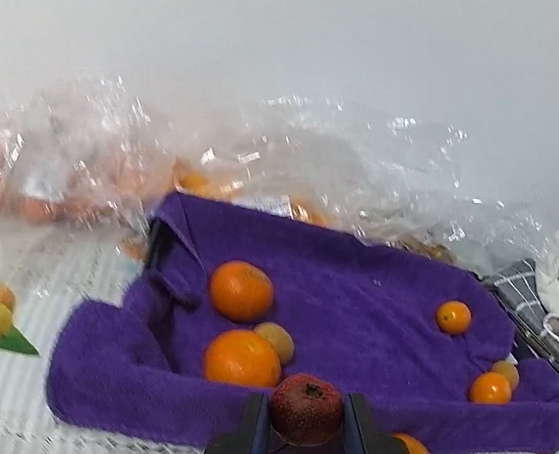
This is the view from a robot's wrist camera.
Is it more than 600 mm from the camera to the purple towel at x=362, y=303? Return a boolean.
False
closer one? the point at x=340, y=101 / the small dark red fruit at x=306, y=409
Answer in a sentence.
The closer one is the small dark red fruit at x=306, y=409.
Find the depth of the point at x=308, y=244. (Unit: mm) Roughly is fine. Tell me briefly.
352 mm.
Range to the point at x=224, y=70? (Unit: mm) Roughly is fine. Answer in a sentence.
It's roughly 392 mm from the lens.
How far is the purple towel at x=362, y=303 located from the small dark red fruit at x=306, y=409? (Unit: mm) Roughly is fine. Tell me briefly.
Best guess: 221 mm.
Estimate the distance from the camera to the point at x=414, y=55. (Unit: mm) Roughly is fine. Answer in a sentence.
That's 424 mm.
hey which is further back, the point at x=354, y=290 or the point at x=493, y=159
Answer in a sentence.
I'd go with the point at x=493, y=159.
